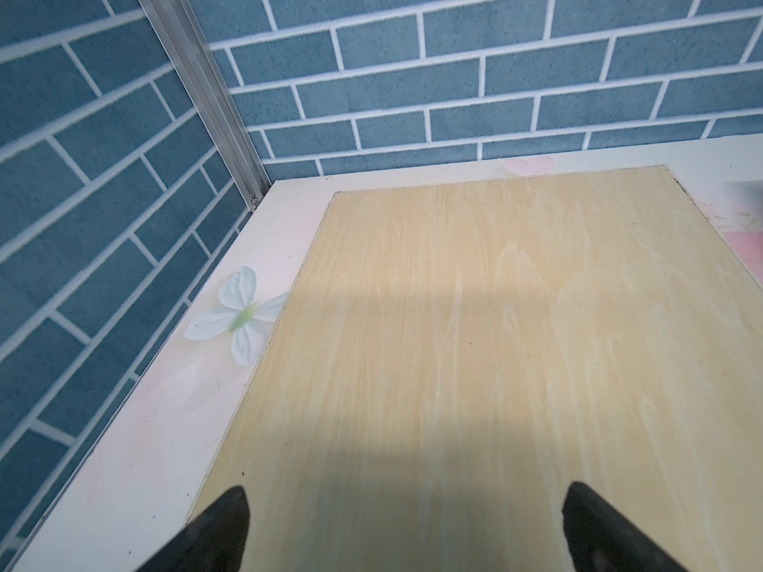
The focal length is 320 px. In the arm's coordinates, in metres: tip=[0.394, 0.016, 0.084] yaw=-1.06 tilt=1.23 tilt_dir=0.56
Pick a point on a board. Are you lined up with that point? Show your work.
Board: pixel (503, 321)
Where the gripper would land if lowered vertically: (423, 533)
Gap right in the image ≈ 0.055 m
Gap up in the image ≈ 0.104 m
Image right, in the arm's axes = (cos(yaw), sin(yaw)) = (cos(-1.06), sin(-1.06)) = (0.489, -0.872)
Image up, in the arm's axes = (-sin(yaw), cos(yaw)) = (0.872, 0.489)
Move = gap right × image right + gap up × image up = 0.055 × (0.489, -0.872) + 0.104 × (0.872, 0.489) = (0.118, 0.003) m
Goal = tip + move = (0.394, 0.016) + (0.118, 0.003) = (0.512, 0.019) m
Length of the move = √(0.118² + 0.003²) = 0.118 m
Lined up (within 0.02 m)? 0.118 ≥ 0.02, so no
